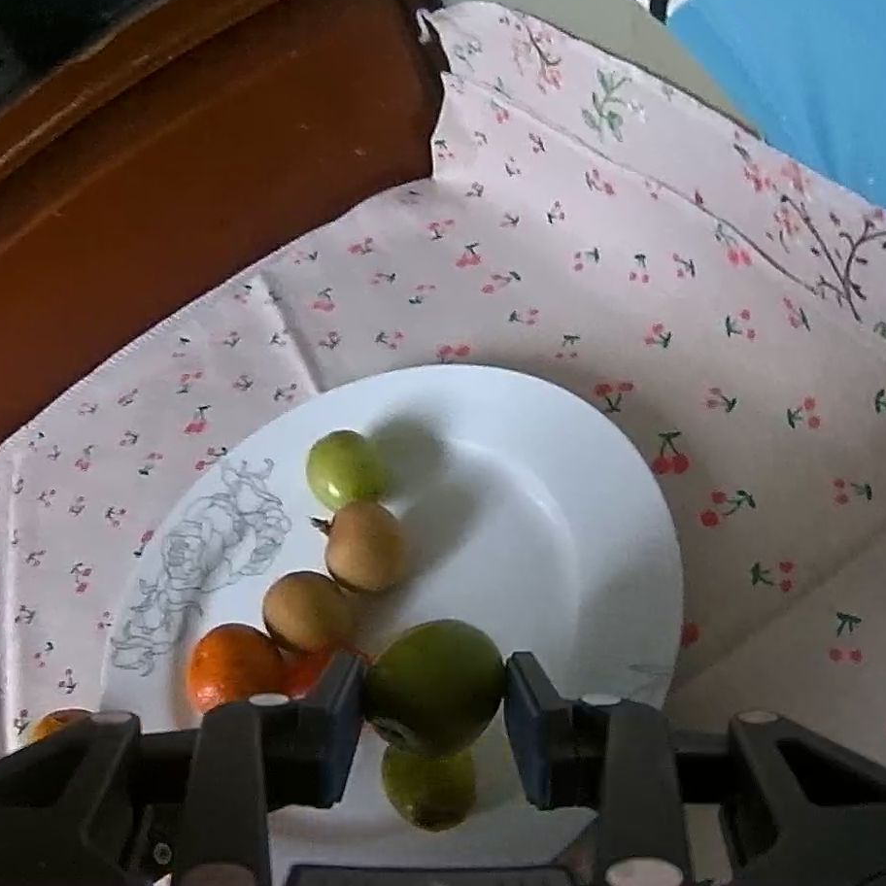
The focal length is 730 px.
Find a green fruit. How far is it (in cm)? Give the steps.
Position in the image: (431, 694)
Opposite edges: (386, 738), (488, 637)
Apparent size = √((488 - 386)² + (738 - 637)²) = 144 px
Real size ≈ 2.8 cm
Depth = focal length · real size / apparent size = 730 · 2.8 / 144 = 14.2 cm
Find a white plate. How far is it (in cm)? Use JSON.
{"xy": [539, 523], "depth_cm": 23.1}
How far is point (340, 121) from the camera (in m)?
0.361
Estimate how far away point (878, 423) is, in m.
0.188
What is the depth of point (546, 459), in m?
0.237
